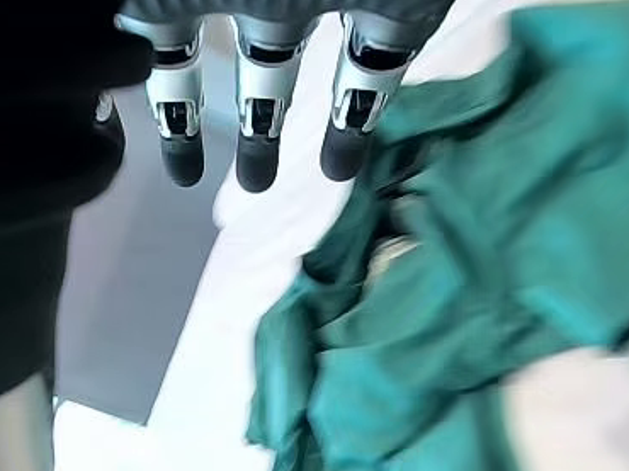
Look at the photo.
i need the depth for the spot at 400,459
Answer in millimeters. It's about 327 millimeters away.
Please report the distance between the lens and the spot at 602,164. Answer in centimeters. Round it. Roughly 30 centimeters.
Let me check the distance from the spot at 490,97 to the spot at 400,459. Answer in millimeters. It's about 247 millimeters.
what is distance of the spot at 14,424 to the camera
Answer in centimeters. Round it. Around 6 centimeters.
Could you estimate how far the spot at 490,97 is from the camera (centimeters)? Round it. About 39 centimeters.
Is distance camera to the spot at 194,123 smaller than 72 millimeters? No
